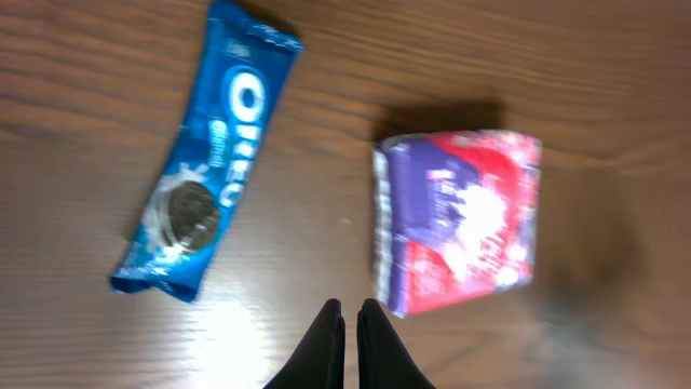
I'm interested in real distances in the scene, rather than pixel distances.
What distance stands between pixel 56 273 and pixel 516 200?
0.330 meters

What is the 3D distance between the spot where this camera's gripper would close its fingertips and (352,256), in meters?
0.204

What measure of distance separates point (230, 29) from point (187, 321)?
21.2cm

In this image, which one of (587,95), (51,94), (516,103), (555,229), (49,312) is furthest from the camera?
(555,229)

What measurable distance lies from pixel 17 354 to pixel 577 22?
1.687ft

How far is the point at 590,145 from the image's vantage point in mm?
352

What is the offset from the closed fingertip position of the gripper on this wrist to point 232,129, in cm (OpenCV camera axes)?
(-7.3, -7.6, 12.8)

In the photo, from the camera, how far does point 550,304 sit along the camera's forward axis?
38.8 centimetres

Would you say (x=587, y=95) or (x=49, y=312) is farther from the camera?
(x=587, y=95)

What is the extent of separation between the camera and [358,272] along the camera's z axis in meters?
0.304

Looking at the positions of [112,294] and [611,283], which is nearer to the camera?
[112,294]

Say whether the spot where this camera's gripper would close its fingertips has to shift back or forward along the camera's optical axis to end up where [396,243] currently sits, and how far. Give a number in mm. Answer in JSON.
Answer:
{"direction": "forward", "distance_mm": 158}

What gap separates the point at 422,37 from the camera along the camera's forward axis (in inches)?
10.82

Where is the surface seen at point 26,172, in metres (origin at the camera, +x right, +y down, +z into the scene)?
(-0.201, -0.014, 0.216)

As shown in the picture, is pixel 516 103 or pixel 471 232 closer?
pixel 471 232

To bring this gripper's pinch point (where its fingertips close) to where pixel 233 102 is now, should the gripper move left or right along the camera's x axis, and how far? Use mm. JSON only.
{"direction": "left", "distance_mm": 71}

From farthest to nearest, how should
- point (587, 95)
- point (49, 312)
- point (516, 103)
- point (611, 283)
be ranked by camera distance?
point (611, 283) → point (587, 95) → point (516, 103) → point (49, 312)

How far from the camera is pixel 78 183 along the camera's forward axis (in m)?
0.226

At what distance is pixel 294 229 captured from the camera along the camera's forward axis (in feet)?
0.912

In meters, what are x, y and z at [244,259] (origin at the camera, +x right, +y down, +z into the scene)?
(-0.081, 0.050, 0.271)

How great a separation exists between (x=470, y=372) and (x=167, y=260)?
0.323 metres

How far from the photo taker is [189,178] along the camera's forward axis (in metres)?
0.227

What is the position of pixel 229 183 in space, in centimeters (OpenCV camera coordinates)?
(-7.8, -0.8, 23.1)

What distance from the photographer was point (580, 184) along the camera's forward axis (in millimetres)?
360

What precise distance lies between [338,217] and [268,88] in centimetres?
11.6

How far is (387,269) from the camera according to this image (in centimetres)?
26.8

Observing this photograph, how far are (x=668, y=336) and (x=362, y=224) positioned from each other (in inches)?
19.36
